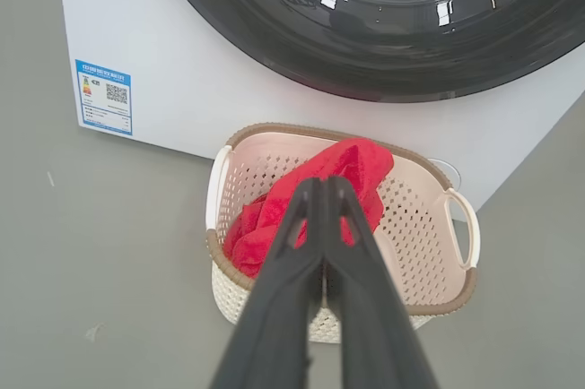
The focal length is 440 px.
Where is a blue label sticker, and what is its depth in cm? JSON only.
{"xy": [105, 85], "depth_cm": 56.3}
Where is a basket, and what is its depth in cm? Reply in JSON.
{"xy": [269, 148], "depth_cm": 56.6}
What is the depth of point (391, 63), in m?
0.493
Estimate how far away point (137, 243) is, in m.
0.520
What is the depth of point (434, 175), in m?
0.614
